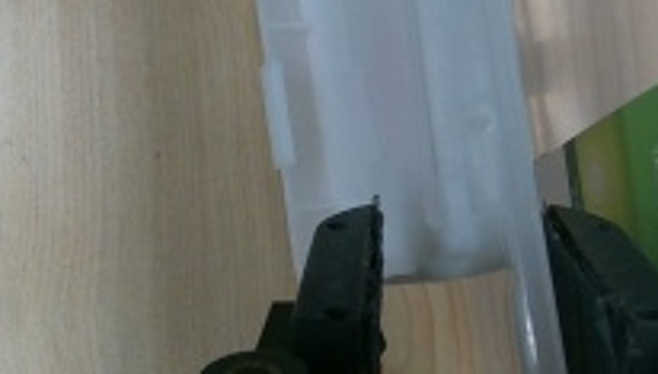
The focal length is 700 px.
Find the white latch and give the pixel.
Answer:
(397, 62)

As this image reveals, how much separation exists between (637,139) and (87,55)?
144 mm

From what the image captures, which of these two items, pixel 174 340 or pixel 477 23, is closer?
pixel 477 23

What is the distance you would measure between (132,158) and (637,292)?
14.4 centimetres

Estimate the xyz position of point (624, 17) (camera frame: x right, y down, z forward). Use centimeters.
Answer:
(7.9, -4.5, 18.0)

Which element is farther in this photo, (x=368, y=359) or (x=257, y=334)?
(x=257, y=334)

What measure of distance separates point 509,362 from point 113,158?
11.6 cm

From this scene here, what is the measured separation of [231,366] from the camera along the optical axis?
72 mm

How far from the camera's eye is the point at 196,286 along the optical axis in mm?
183

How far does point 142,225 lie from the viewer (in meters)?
0.186

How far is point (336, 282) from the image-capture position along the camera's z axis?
83 mm

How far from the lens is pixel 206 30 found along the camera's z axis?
190 mm

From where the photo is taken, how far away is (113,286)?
0.184m

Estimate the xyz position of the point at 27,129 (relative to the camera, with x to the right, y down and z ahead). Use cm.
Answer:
(-7.8, -1.5, 19.1)

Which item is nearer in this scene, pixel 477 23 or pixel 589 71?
pixel 477 23

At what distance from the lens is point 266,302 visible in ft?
0.592

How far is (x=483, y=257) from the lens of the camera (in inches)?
3.18

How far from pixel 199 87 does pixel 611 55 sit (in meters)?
0.109
